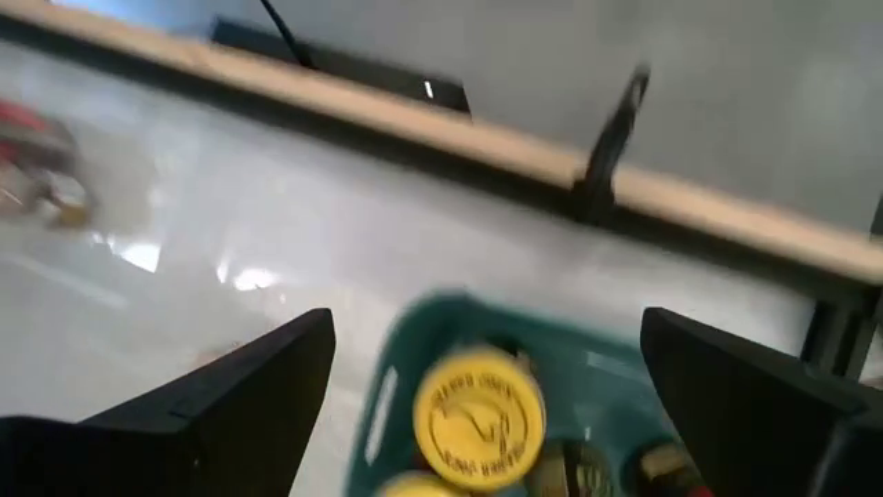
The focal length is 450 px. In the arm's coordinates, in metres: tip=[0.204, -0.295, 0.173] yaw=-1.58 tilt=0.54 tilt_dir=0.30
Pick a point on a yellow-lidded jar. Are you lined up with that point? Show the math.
Yellow-lidded jar: pixel (479, 409)
Where the gripper would land: (514, 320)
Offset right in the image ~ -0.010 m
Offset up in the image ~ -0.033 m
Image right, in the arm's axes = (cos(yaw), sin(yaw)) = (cos(-1.58), sin(-1.58)) = (-0.009, -1.000)
Image up, in the arm's axes = (-sin(yaw), cos(yaw)) = (1.000, -0.009)
Move = offset right * image right + offset up * image up = -0.010 * (-0.009, -1.000) + (-0.033) * (1.000, -0.009) = (-0.033, 0.010) m
Goal = tip + move = (0.204, -0.295) + (-0.033, 0.010) = (0.171, -0.285) m
Length of the move = sqrt((-0.033)**2 + 0.010**2) = 0.034 m
Lined up (within 0.02 m)? 0.034 >= 0.02, so no
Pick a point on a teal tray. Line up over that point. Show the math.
Teal tray: pixel (602, 402)
Where the gripper would land: (514, 320)
Offset right in the image ~ 0.050 m
Offset up in the image ~ -0.048 m
Image right, in the arm's axes = (cos(yaw), sin(yaw)) = (cos(-1.58), sin(-1.58)) = (-0.009, -1.000)
Image up, in the arm's axes = (-sin(yaw), cos(yaw)) = (1.000, -0.009)
Move = offset right * image right + offset up * image up = 0.050 * (-0.009, -1.000) + (-0.048) * (1.000, -0.009) = (-0.048, -0.050) m
Goal = tip + move = (0.204, -0.295) + (-0.048, -0.050) = (0.156, -0.345) m
Length of the move = sqrt((-0.048)**2 + (-0.050)**2) = 0.069 m
Already lined up (within 0.02 m)? 0.069 >= 0.02, so no
